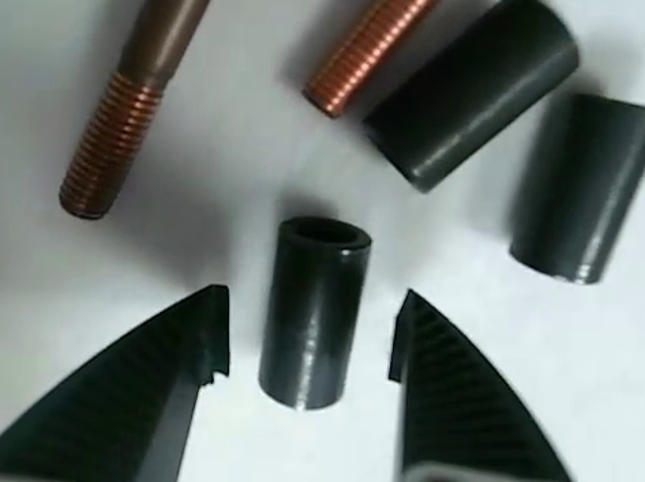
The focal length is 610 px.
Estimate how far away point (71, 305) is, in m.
0.12
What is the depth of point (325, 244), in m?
0.11
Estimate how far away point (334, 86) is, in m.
0.11
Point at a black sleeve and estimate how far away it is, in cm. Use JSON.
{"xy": [315, 328], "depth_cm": 11.5}
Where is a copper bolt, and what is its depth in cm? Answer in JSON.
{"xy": [415, 3], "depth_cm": 10.4}
